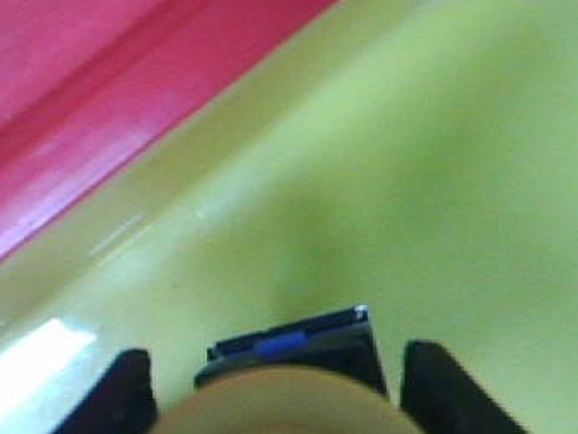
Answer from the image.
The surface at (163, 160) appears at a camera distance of 168 millimeters.
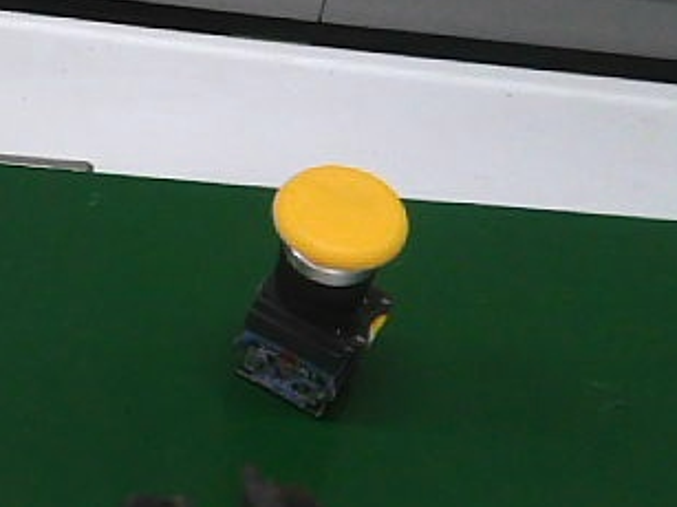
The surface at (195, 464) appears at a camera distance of 324 millimeters.
